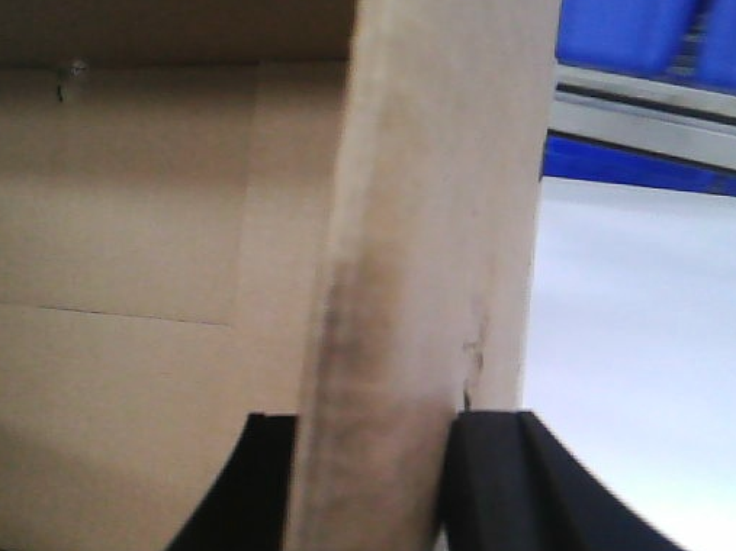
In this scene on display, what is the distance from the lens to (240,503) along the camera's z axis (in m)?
0.090

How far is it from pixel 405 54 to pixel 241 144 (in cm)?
30.2

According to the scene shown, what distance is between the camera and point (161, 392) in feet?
1.201

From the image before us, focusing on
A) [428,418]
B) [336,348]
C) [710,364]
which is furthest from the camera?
[710,364]

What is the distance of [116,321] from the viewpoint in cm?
37.9

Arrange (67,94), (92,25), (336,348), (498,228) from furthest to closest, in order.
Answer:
(67,94) → (92,25) → (498,228) → (336,348)

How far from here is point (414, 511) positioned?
84mm

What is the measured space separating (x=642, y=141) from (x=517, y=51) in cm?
74.1

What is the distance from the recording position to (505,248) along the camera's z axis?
0.526 feet

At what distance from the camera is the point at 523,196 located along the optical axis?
0.606 feet

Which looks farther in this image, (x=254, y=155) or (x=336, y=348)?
(x=254, y=155)

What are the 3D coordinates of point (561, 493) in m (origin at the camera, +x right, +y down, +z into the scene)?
(0.022, 0.025, 0.081)

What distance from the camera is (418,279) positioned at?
0.256 feet

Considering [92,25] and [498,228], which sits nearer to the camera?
[498,228]

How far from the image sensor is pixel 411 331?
0.077 metres

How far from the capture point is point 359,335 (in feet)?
0.220

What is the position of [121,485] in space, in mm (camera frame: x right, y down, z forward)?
(-124, 106, 366)

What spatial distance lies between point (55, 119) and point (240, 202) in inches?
4.95

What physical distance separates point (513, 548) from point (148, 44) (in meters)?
0.325

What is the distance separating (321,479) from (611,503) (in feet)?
0.117

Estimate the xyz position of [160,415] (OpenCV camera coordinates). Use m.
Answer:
(-0.105, 0.071, 0.365)
